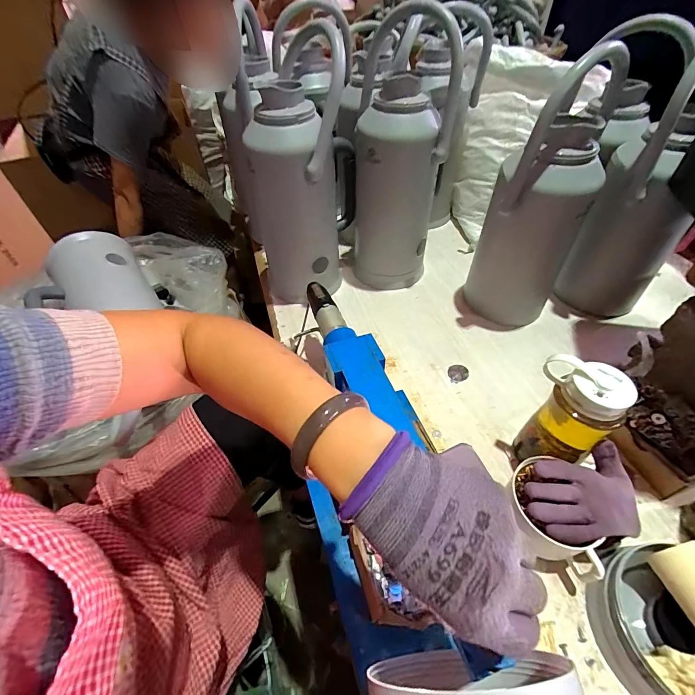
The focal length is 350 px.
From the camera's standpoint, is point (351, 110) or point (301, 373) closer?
point (301, 373)

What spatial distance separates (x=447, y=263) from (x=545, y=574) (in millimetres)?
669

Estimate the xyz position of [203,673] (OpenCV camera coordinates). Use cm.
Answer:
(-17.2, 39.2, 42.2)

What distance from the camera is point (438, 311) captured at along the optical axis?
2.509 feet

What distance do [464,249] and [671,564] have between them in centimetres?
71.0

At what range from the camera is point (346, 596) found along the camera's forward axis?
1.385 ft

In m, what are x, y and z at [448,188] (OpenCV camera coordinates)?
(0.273, -0.429, 0.952)

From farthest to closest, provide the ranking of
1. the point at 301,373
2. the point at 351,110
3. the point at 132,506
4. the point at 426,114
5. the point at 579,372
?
the point at 351,110 → the point at 426,114 → the point at 132,506 → the point at 579,372 → the point at 301,373

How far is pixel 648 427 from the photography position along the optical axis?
0.49 m

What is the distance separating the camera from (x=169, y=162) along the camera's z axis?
1.33 metres

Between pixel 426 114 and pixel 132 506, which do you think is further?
pixel 426 114

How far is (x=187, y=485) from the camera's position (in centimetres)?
50.5

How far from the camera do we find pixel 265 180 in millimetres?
626

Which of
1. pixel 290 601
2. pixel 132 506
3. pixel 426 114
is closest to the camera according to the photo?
pixel 132 506

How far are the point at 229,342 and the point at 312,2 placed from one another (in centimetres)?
72.7

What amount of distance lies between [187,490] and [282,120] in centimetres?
57.7

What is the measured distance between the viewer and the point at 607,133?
0.58 metres

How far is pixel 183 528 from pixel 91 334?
356 mm

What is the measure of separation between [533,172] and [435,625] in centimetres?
61.7

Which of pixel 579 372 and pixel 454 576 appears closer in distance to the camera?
pixel 454 576

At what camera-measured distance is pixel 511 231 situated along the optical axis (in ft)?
2.00

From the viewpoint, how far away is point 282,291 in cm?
78.6

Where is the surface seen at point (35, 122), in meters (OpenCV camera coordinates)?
(-0.890, -0.643, 1.005)
